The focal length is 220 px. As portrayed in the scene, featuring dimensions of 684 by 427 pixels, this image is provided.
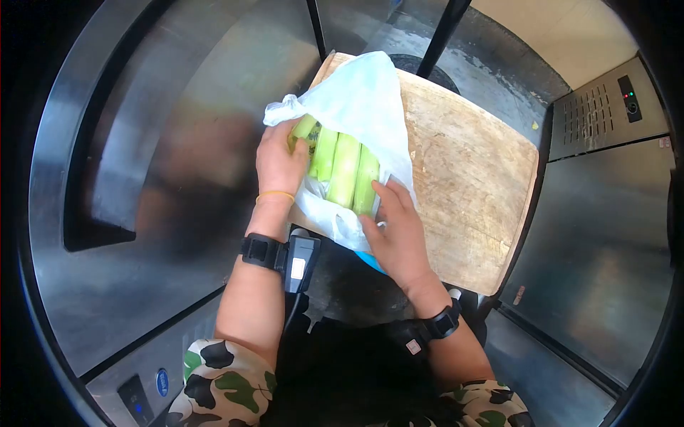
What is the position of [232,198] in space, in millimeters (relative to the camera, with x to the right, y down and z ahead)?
(-214, -37, 354)

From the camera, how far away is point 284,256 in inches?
9.67

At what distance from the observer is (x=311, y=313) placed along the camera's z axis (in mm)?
728

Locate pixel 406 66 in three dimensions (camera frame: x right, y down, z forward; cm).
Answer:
(20.8, -57.0, 65.5)

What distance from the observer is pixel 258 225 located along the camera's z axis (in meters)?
0.239

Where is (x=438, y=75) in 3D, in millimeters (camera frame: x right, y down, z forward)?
(331, -541, 652)

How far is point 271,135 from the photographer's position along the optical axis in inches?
10.41

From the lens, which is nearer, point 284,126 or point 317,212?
point 284,126

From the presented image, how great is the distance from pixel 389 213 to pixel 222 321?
0.232 metres

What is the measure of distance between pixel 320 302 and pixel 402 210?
57.7 centimetres

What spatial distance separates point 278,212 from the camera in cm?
25.0

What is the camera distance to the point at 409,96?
1.106 feet

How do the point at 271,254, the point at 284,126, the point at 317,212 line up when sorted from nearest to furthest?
the point at 271,254, the point at 284,126, the point at 317,212

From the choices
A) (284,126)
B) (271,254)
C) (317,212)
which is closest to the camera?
(271,254)

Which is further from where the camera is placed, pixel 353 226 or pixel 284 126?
pixel 353 226

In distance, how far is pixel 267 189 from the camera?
25.8cm

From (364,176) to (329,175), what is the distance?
52mm

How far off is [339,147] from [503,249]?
1.179 feet

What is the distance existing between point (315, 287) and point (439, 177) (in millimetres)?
539

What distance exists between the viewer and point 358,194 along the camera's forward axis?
1.063 feet

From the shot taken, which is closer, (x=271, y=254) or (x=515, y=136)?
(x=271, y=254)

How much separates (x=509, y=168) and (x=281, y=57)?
485mm

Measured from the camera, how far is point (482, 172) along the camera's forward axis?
0.343 m
